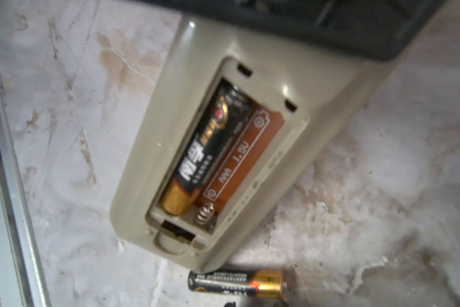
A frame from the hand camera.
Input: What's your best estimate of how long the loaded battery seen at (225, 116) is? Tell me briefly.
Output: Somewhere around 4.4cm.
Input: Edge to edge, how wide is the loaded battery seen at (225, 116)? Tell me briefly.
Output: Best guess: 1.0cm.
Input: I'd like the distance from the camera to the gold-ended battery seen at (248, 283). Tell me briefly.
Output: The depth is 9.6cm.
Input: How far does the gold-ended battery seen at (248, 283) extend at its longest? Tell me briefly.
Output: 4.4cm or so.
